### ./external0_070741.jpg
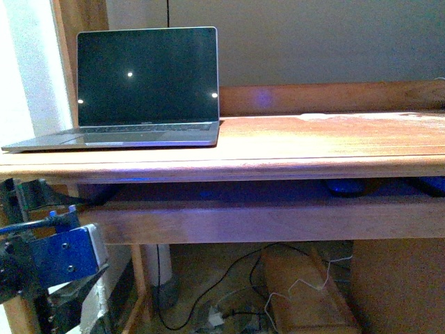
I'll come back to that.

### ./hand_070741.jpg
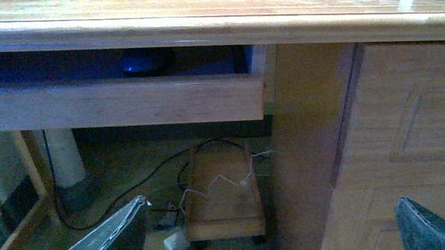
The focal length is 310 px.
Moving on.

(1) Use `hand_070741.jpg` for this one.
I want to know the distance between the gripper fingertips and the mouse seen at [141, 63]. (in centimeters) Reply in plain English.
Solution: It's 26.5 centimeters.
